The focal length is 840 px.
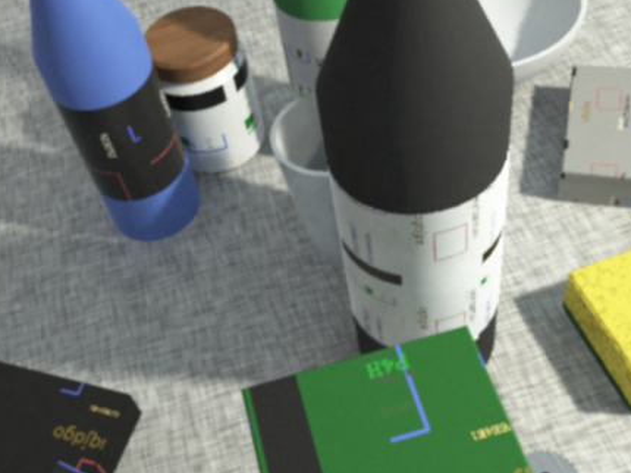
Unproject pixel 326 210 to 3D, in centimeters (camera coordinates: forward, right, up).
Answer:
(45.8, 0.6, 1.4)

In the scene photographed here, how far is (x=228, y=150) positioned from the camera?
1.811ft

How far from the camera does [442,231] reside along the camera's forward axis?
1.122 feet

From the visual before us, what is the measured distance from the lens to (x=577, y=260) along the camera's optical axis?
19.32 inches

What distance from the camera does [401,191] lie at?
1.062 ft

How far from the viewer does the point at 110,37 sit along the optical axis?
17.03 inches

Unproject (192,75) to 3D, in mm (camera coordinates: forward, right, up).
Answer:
(503, -73, 96)

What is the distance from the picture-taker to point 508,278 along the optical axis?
19.26 inches

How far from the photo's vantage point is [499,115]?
31.2 centimetres

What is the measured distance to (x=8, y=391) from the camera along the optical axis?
0.46 meters

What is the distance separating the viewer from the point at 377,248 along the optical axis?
0.36 metres
